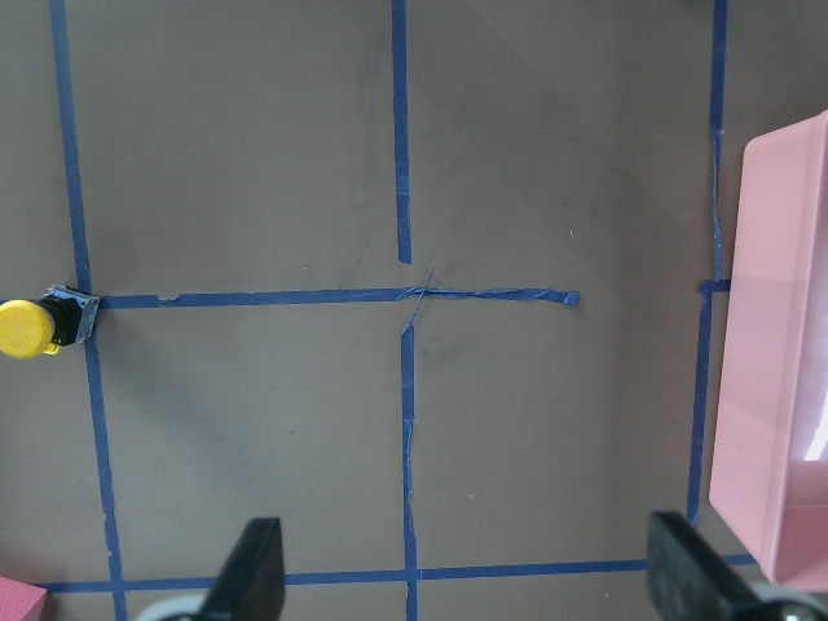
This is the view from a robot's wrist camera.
In the approach direction, what's the distance between the fingertips and the button @ (27, 326), in centimetres? Just the number. 22.2
To grab the button @ (27, 326), do I steer left or right? left
